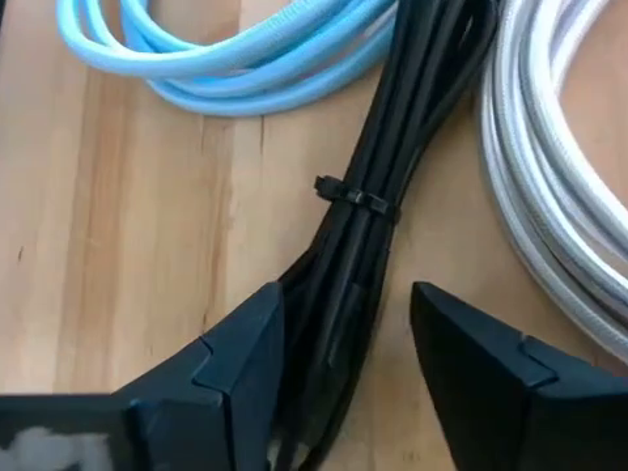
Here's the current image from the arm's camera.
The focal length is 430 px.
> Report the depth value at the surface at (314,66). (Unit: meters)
0.123 m
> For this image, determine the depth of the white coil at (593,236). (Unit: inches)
3.4 in
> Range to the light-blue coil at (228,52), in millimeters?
119 mm
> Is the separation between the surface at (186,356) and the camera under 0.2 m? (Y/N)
Y
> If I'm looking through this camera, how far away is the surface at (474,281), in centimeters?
10.1 cm
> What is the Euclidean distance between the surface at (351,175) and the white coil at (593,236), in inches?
2.1 in
